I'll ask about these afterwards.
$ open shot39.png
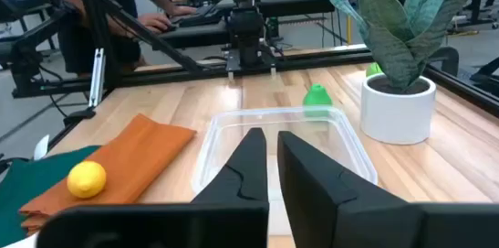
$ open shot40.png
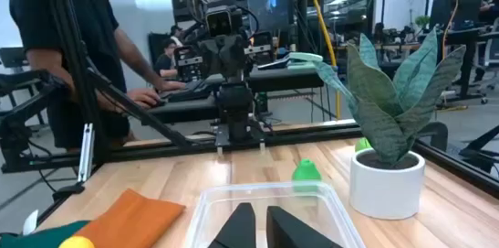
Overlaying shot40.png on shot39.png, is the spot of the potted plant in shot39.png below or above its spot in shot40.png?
Above.

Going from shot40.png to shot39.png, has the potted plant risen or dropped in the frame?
Risen.

